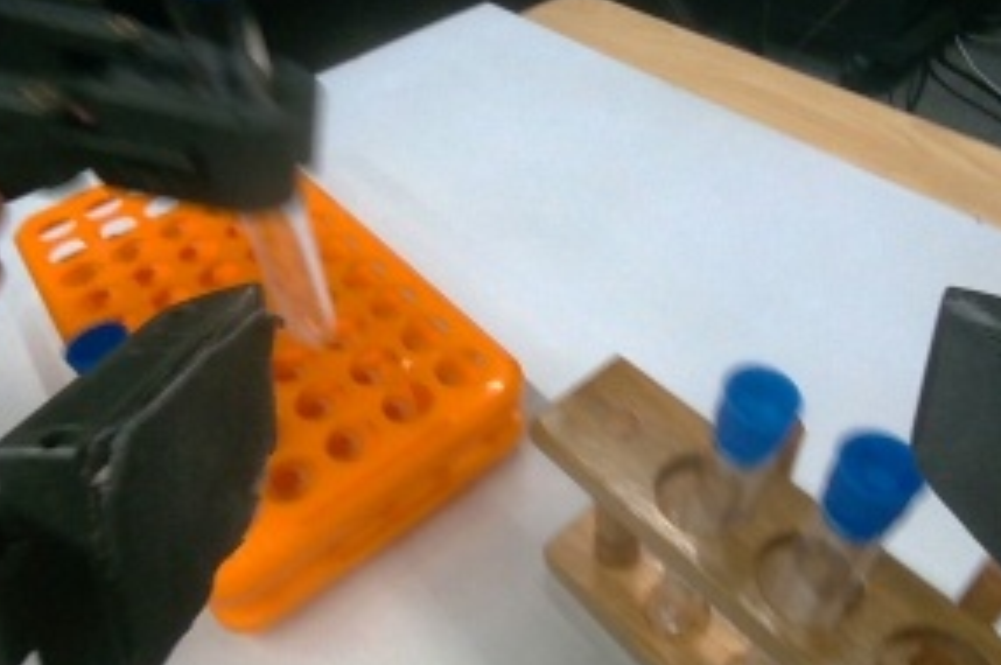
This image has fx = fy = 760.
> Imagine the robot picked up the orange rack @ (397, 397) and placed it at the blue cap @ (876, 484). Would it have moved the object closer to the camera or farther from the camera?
Closer.
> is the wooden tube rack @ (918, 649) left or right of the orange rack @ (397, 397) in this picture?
Right.
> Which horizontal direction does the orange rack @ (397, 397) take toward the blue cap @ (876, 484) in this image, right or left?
Right.
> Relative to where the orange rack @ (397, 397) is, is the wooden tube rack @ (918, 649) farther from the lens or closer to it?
Closer.
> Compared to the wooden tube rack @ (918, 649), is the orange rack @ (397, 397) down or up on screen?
Up.
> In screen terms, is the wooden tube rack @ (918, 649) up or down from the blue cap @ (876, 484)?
Down.
